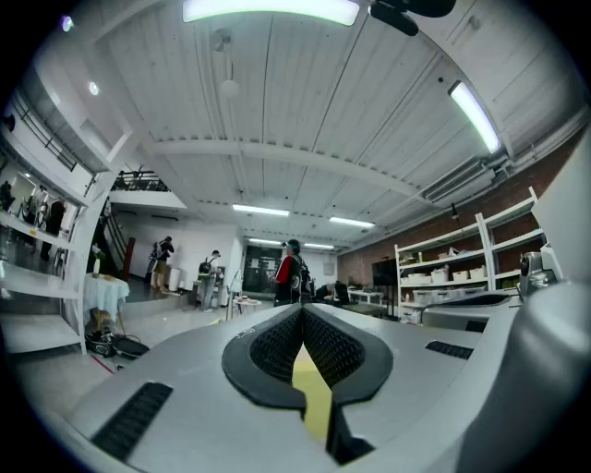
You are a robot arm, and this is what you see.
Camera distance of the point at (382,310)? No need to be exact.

About 2.0 m

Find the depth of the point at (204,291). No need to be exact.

About 3.2 m

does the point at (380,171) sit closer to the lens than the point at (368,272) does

Yes

